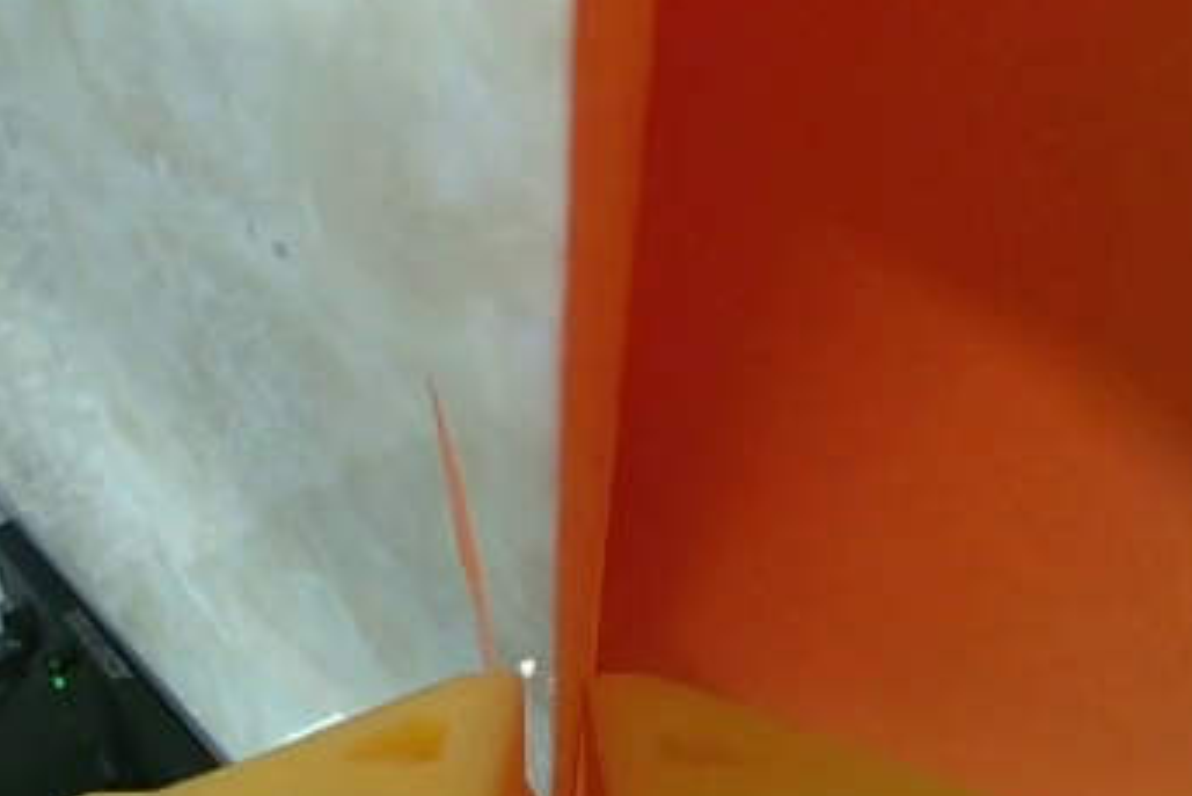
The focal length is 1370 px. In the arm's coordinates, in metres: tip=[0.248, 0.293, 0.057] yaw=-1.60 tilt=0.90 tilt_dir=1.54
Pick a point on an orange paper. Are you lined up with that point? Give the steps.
Orange paper: at (1141, 429)
Going straight down, the gripper lands at: (952, 491)
Offset right in the image ≈ 0.014 m
Offset up in the image ≈ 0.012 m
Image right, in the arm's axes = (cos(yaw), sin(yaw)) = (cos(-1.60), sin(-1.60)) = (-0.029, -1.000)
Image up, in the arm's axes = (-sin(yaw), cos(yaw)) = (1.000, -0.029)
Move = offset right * image right + offset up * image up = 0.014 * (-0.029, -1.000) + 0.012 * (1.000, -0.029) = (0.012, -0.014) m
New position = tip + move = (0.248, 0.293) + (0.012, -0.014) = (0.260, 0.279) m
Length of the move = sqrt(0.012^2 + (-0.014)^2) = 0.018 m
Lined up (within 0.02 m)? 0.018 < 0.02, so yes
